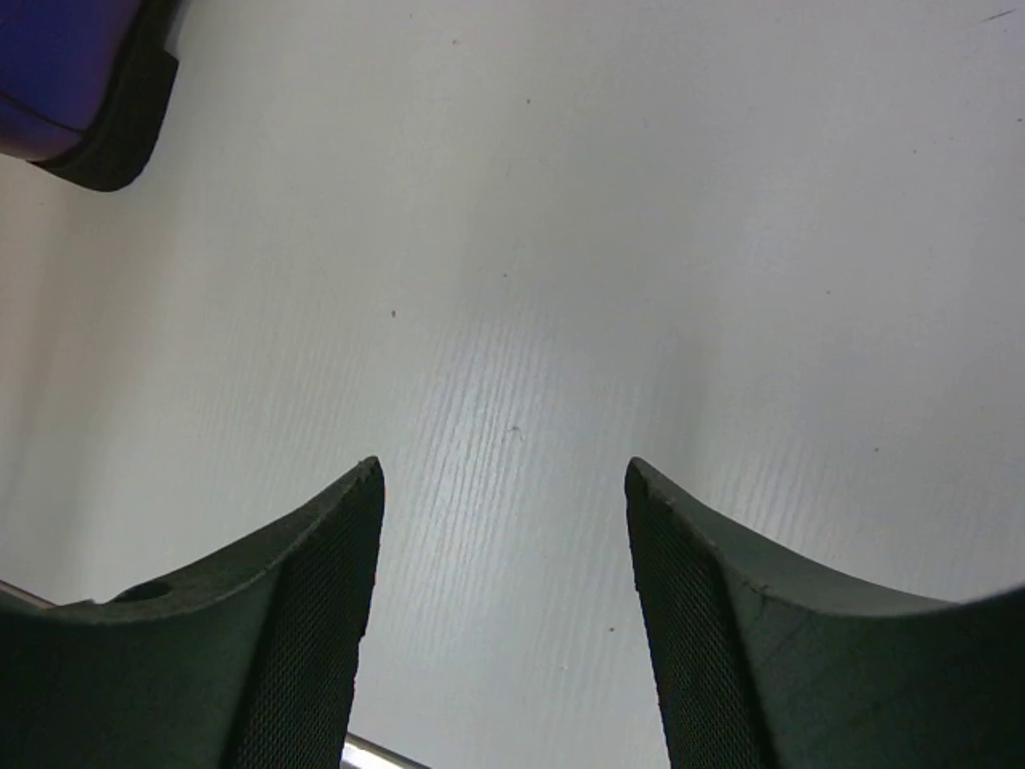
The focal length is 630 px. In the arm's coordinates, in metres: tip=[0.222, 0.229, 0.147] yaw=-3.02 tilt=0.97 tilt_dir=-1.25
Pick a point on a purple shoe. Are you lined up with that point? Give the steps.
Purple shoe: at (87, 68)
Going straight down, the gripper lands at: (589, 453)
Error right in the picture ≈ -0.237 m
Error up in the picture ≈ 0.192 m
Picture right, in the arm's axes = (cos(yaw), sin(yaw)) = (cos(-3.02), sin(-3.02)) = (-0.993, -0.121)
Picture up, in the arm's axes = (-sin(yaw), cos(yaw)) = (0.121, -0.993)
Move = error right × picture right + error up × picture up = -0.237 × (-0.993, -0.121) + 0.192 × (0.121, -0.993) = (0.259, -0.162) m
Target = tip + move = (0.222, 0.229) + (0.259, -0.162) = (0.481, 0.067) m
Length of the move = √(0.259² + (-0.162)²) = 0.305 m
Lined up (within 0.02 m)? 0.305 ≥ 0.02, so no
